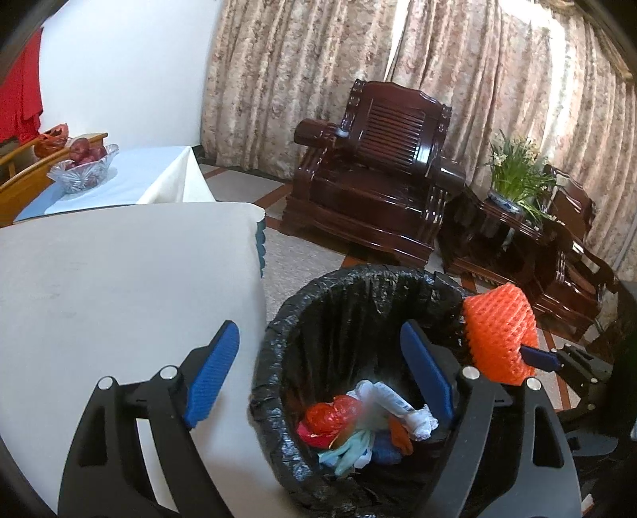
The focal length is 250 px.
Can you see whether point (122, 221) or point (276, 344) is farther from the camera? point (122, 221)
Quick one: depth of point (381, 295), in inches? 12.8
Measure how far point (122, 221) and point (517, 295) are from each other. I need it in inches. 23.9
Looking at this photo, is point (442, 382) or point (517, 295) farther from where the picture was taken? point (517, 295)
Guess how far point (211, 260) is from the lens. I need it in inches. 12.7
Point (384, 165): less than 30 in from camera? no
